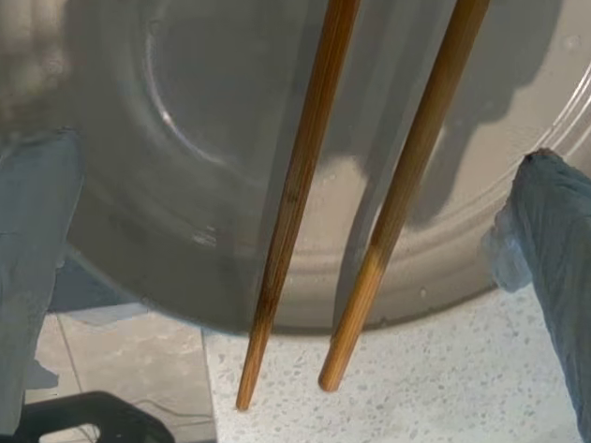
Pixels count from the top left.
in the picture how much farther away the spot at column 549, row 363 is than the spot at column 246, row 318
It's 75 millimetres deeper.
in the picture how much farther away the spot at column 474, row 266 is than the spot at column 258, row 26
It's 37 millimetres deeper.
I'd like the distance from the camera to the spot at column 557, row 26.
About 186 millimetres from the camera.
How much distance separates the camera from the spot at column 243, row 154?
Estimated at 189 millimetres.
The spot at column 246, row 318 to the spot at column 243, row 154, how far?
Around 54 millimetres, point to point.
How far do you reckon the spot at column 258, row 26 is from the spot at column 266, row 68?
Just about 13 millimetres.
